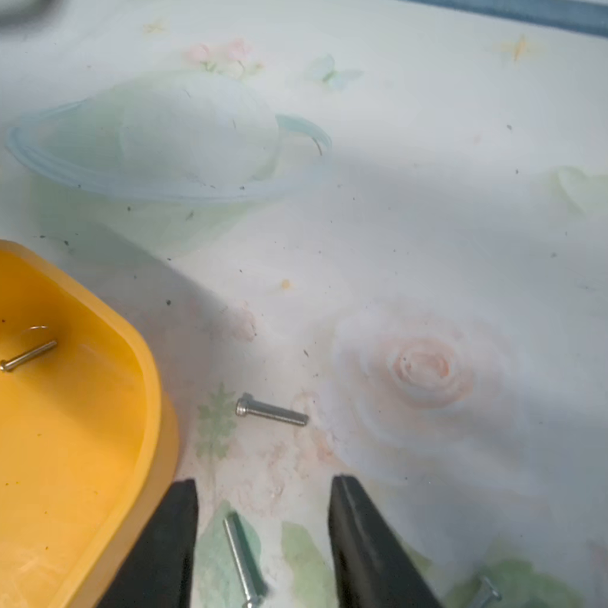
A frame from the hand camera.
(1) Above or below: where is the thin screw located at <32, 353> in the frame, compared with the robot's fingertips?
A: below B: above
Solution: B: above
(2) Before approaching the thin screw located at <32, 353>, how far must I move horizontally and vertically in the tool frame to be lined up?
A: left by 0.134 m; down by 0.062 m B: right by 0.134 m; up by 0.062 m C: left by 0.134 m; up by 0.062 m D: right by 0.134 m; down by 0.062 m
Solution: A: left by 0.134 m; down by 0.062 m
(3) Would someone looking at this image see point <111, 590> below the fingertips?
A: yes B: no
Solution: A: yes
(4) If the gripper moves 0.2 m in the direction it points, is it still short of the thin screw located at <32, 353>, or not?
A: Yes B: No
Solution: B: No
